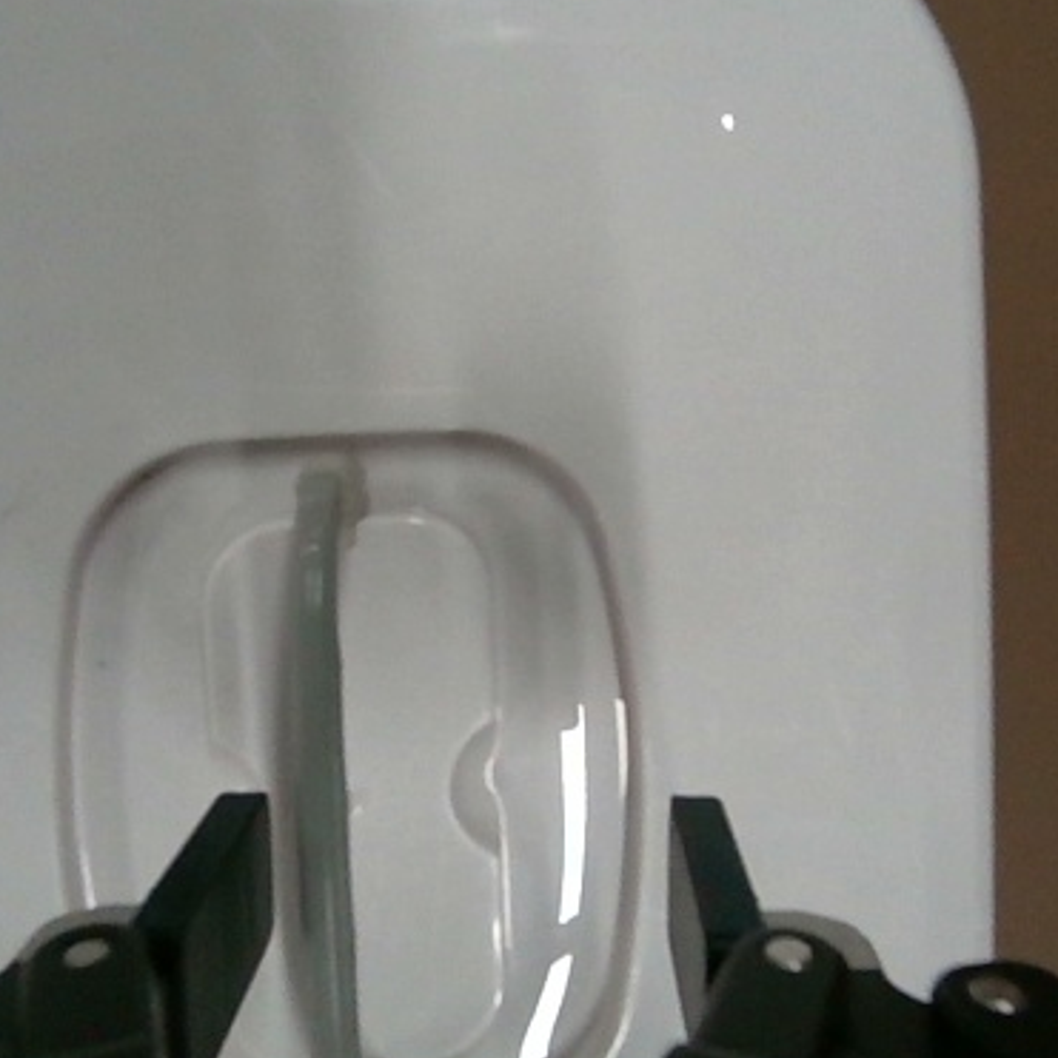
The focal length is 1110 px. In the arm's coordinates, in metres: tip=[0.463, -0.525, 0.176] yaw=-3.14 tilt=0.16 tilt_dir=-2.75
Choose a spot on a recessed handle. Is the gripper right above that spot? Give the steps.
Recessed handle: pixel (323, 745)
Going straight down, the gripper lands at: (454, 826)
Offset right in the image ≈ -0.022 m
Offset up in the image ≈ 0.016 m
Image right, in the arm's axes = (cos(yaw), sin(yaw)) = (cos(-3.14), sin(-3.14)) = (-1.000, -0.002)
Image up, in the arm's axes = (-sin(yaw), cos(yaw)) = (0.002, -1.000)
Move = offset right × image right + offset up × image up = -0.022 × (-1.000, -0.002) + 0.016 × (0.002, -1.000) = (0.022, -0.016) m
New position = tip + move = (0.463, -0.525) + (0.022, -0.016) = (0.485, -0.541) m
Length of the move = √(0.022² + (-0.016)²) = 0.027 m
Lined up (within 0.02 m)? 0.027 ≥ 0.02, so no
